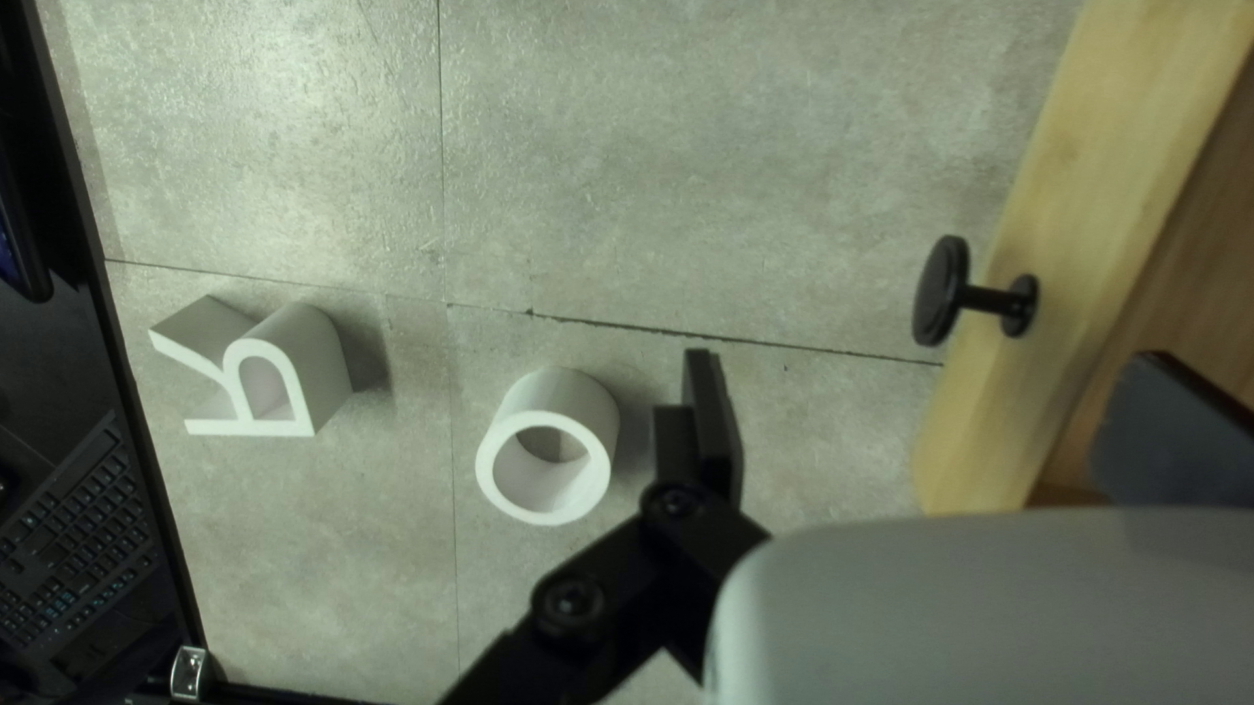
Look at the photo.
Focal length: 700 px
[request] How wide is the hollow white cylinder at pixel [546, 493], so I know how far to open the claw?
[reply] Somewhere near 5.8cm.
